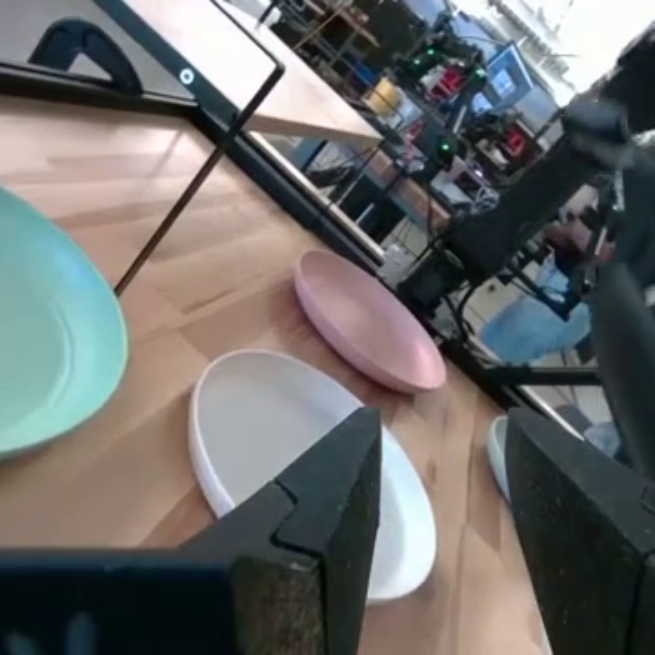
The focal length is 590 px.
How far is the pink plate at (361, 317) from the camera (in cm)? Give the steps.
Physical span: about 19.1 cm
Opposite edges: (299, 258), (430, 390)
Span in pixels = sqrt((430 - 299)^2 + (390 - 258)^2) = 186 px
Depth = focal length * physical span / span in pixels = 590 * 19.1 / 186 = 60.6 cm
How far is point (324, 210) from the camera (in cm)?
80.7
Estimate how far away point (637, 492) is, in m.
0.073
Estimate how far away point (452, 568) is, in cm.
42.5
